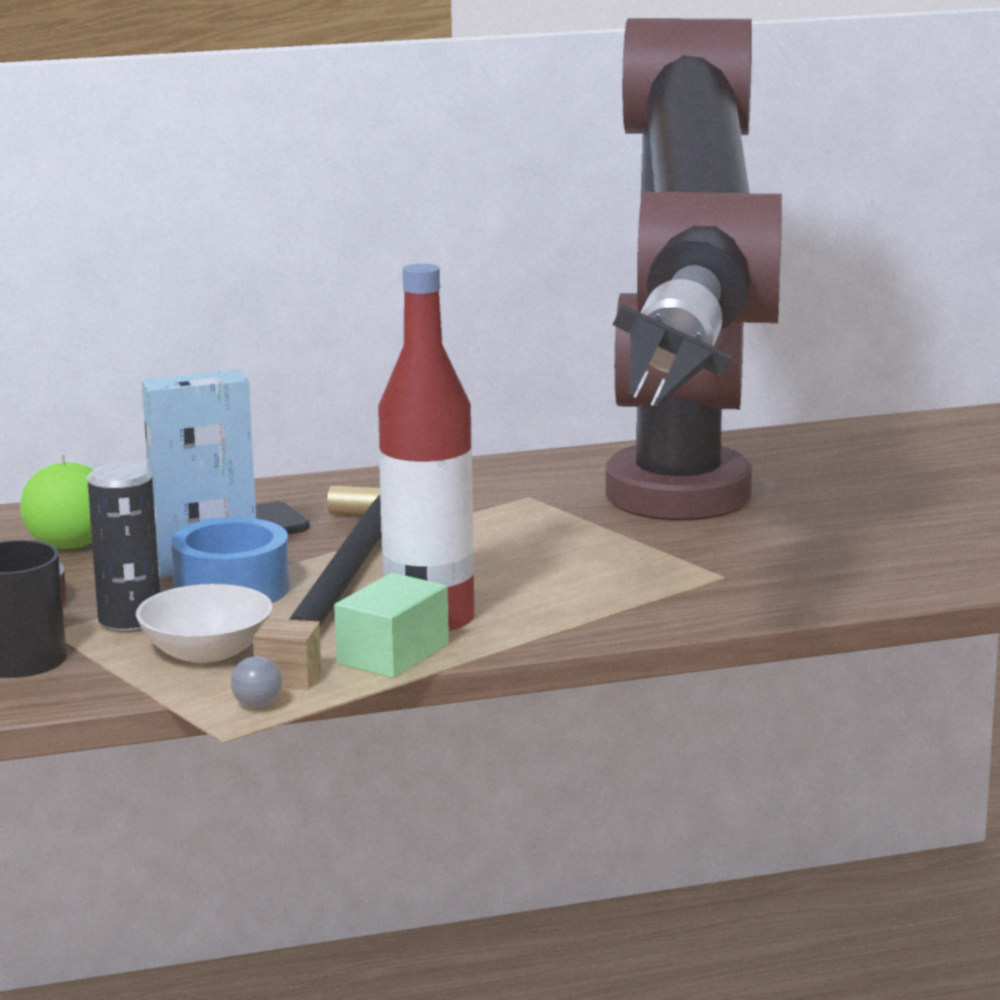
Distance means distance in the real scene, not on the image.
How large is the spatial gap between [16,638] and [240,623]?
186 mm

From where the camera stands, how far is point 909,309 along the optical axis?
103.54 inches

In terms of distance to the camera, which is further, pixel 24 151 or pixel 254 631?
pixel 24 151

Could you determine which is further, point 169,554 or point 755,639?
point 169,554

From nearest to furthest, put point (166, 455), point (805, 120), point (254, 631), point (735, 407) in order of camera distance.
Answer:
point (254, 631)
point (166, 455)
point (735, 407)
point (805, 120)

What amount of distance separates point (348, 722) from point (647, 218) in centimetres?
88.2

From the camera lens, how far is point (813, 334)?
2608mm

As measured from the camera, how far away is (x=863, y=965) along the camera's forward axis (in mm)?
2627

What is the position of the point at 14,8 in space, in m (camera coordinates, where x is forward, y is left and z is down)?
(5.714, 1.179, -1.193)

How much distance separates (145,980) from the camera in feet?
8.584

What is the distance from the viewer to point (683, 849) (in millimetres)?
2782

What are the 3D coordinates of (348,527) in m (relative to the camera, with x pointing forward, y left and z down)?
(2.192, 0.141, 0.026)

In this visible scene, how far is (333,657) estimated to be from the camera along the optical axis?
6.250 feet

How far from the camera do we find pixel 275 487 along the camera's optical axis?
230.0cm

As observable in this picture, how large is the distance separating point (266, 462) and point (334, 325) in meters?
0.163

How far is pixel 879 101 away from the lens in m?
2.538

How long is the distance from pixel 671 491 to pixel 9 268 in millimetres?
702
